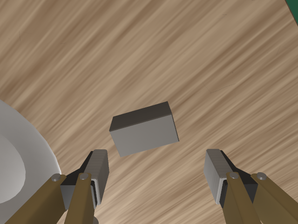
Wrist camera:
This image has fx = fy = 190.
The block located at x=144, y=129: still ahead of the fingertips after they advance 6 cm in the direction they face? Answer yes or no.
No
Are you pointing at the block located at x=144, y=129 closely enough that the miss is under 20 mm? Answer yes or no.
Yes
